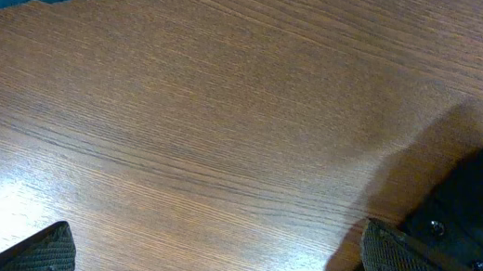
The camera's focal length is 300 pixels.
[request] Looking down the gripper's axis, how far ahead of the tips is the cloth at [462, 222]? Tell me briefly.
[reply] Around 11.9 centimeters to go.
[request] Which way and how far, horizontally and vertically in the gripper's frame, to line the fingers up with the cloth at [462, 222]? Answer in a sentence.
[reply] It's 20.2 centimeters to the right and 10.7 centimeters down.
